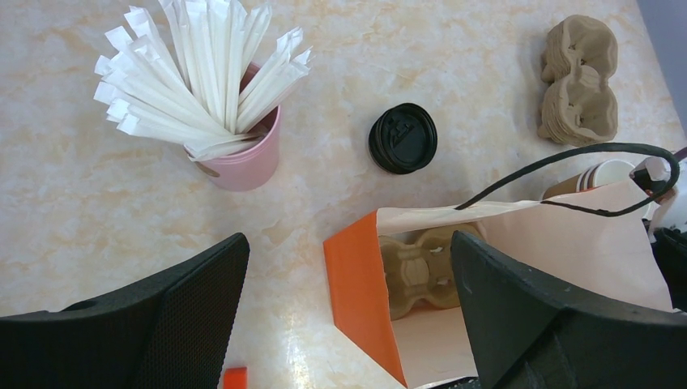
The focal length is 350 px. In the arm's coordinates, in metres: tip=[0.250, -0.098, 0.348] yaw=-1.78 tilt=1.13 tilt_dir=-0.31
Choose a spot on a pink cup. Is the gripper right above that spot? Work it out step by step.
Pink cup: pixel (239, 172)
Where the gripper would land: (297, 270)
Error right in the image ≈ -0.073 m
Error up in the image ≈ 0.100 m
Image right, in the arm's axes = (cos(yaw), sin(yaw)) = (cos(-1.78), sin(-1.78)) = (-0.208, -0.978)
Image up, in the arm's axes = (-sin(yaw), cos(yaw)) = (0.978, -0.208)
Move = error right * image right + error up * image up = -0.073 * (-0.208, -0.978) + 0.100 * (0.978, -0.208) = (0.113, 0.051) m
New position = tip + move = (0.250, -0.098) + (0.113, 0.051) = (0.363, -0.047) m
Length of the move = sqrt(0.113^2 + 0.051^2) = 0.124 m
Lined up (within 0.02 m)? 0.124 >= 0.02, so no
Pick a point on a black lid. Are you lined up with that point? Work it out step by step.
Black lid: pixel (404, 130)
Where the gripper would land: (297, 270)
Error right in the image ≈ 0.137 m
Error up in the image ≈ 0.192 m
Image right, in the arm's axes = (cos(yaw), sin(yaw)) = (cos(-1.78), sin(-1.78)) = (-0.208, -0.978)
Image up, in the arm's axes = (-sin(yaw), cos(yaw)) = (0.978, -0.208)
Move = error right * image right + error up * image up = 0.137 * (-0.208, -0.978) + 0.192 * (0.978, -0.208) = (0.159, -0.174) m
New position = tip + move = (0.250, -0.098) + (0.159, -0.174) = (0.409, -0.272) m
Length of the move = sqrt(0.159^2 + (-0.174)^2) = 0.236 m
Lined up (within 0.02 m)? 0.236 >= 0.02, so no
